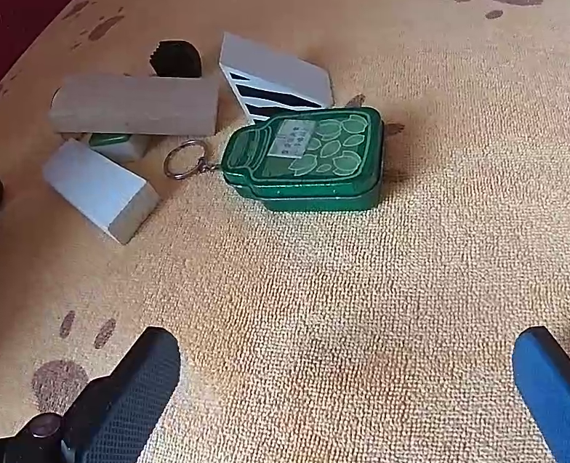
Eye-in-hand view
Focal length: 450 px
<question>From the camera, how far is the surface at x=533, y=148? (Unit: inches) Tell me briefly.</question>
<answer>The distance from the camera to the surface at x=533, y=148 is 6.4 in.</answer>
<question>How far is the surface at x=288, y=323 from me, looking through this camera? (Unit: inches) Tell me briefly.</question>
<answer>From where the picture was taken, the surface at x=288, y=323 is about 6.1 in away.</answer>
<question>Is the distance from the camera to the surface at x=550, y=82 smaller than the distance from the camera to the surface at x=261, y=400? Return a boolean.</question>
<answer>false</answer>
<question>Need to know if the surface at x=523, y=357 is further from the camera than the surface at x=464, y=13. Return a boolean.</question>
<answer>false</answer>
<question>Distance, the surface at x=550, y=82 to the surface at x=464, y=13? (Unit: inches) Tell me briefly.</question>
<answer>Straight-line distance, the surface at x=550, y=82 to the surface at x=464, y=13: 3.1 in.</answer>
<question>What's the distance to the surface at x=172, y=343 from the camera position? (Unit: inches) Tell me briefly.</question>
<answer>The surface at x=172, y=343 has a depth from the camera of 4.4 in.</answer>
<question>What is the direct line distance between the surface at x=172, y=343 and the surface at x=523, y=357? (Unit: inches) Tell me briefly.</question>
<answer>The distance of the surface at x=172, y=343 from the surface at x=523, y=357 is about 3.6 in.</answer>
